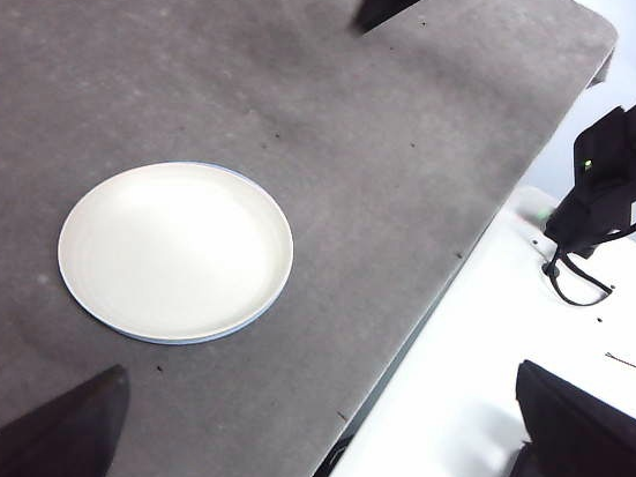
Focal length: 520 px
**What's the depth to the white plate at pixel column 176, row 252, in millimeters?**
Close to 505 mm.

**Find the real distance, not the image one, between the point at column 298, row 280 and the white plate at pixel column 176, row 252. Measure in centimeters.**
They're about 12.0 cm apart.

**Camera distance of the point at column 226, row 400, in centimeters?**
The point at column 226, row 400 sits about 43.6 cm away.

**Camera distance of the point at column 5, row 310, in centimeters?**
I'd estimate 45.0 cm.

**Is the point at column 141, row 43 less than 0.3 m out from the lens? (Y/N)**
N.

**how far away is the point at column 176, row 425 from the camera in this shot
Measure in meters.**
I'd say 0.418 m.

